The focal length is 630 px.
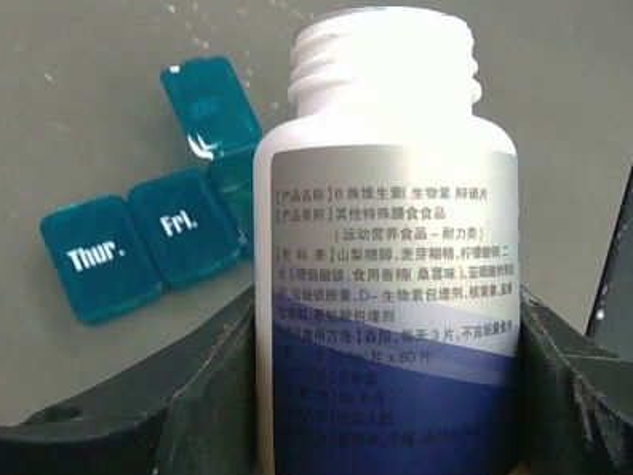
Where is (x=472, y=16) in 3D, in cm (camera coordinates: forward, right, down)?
(33.5, 8.6, -12.2)

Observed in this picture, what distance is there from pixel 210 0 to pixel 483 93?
0.142 meters

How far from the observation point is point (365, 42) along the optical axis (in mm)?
104

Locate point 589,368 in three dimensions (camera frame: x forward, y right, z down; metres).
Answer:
(0.090, 0.041, 0.020)

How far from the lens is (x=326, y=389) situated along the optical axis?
9.9 cm

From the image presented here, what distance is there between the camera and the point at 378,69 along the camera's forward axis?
0.340 feet

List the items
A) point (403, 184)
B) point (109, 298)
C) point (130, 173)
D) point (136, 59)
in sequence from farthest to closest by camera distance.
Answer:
point (136, 59)
point (130, 173)
point (109, 298)
point (403, 184)

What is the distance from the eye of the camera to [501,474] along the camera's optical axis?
0.335 feet

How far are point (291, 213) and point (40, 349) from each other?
154mm

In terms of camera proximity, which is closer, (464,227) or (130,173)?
(464,227)

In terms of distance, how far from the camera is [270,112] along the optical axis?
281 mm

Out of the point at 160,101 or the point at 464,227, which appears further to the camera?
the point at 160,101

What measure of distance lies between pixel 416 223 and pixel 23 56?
0.750ft

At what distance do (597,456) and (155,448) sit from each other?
0.173 ft

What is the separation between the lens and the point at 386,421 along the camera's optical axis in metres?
0.096

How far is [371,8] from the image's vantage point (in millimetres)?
106

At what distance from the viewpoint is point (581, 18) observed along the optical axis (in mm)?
356

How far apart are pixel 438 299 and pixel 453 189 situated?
0.018 m

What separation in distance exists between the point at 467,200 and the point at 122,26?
23.2cm

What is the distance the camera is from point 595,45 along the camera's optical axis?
348 millimetres

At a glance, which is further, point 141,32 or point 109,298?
point 141,32

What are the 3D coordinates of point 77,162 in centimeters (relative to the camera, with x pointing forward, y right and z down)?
(25.2, -9.2, -2.9)

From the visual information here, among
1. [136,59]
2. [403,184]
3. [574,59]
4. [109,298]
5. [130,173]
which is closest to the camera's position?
[403,184]
